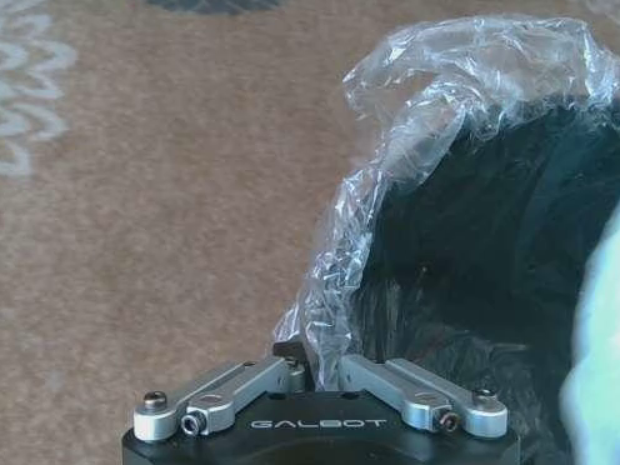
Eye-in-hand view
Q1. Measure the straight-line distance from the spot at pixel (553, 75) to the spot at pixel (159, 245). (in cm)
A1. About 37.0 cm apart.

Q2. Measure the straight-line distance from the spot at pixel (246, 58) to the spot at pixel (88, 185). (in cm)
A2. About 25.7 cm apart.

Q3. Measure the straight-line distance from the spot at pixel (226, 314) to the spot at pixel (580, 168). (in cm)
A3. About 32.5 cm apart.

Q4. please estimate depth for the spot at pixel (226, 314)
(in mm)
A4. Close to 458 mm.

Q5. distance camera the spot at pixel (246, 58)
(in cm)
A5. It's 60.3 cm away.

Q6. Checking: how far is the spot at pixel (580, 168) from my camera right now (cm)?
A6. Estimated at 22.0 cm.

